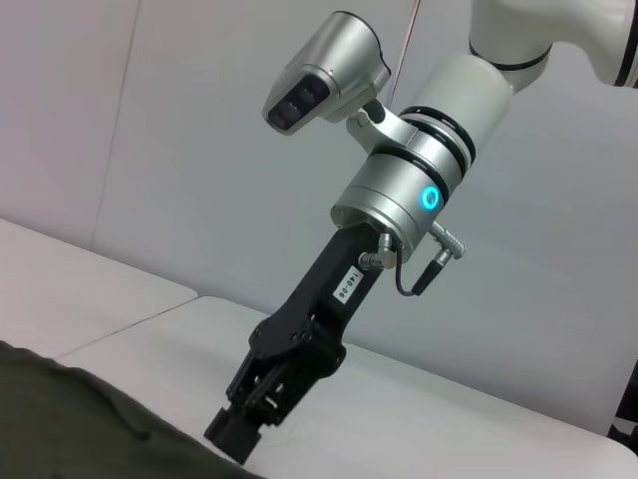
Does the spot at pixel [182, 172] or the spot at pixel [504, 423] sit farther from the camera?
The spot at pixel [182, 172]
Find which of the spot at pixel [97, 321] and the spot at pixel [111, 175] lies farther from the camera.
The spot at pixel [111, 175]
between the spot at pixel [73, 310] and the spot at pixel [284, 430] which is further from camera
The spot at pixel [73, 310]
Using depth, how far is the spot at pixel [182, 172] from the spot at pixel [504, 423]?
529 millimetres
If you stretched a string from the spot at pixel [97, 321] straight to the spot at pixel [191, 169], how long would it be?
272 millimetres
Estimate the distance that separates the spot at pixel [73, 310] and the spot at pixel [284, 430].
294 millimetres
Estimate the camera's range to the spot at pixel [191, 169].
855 millimetres
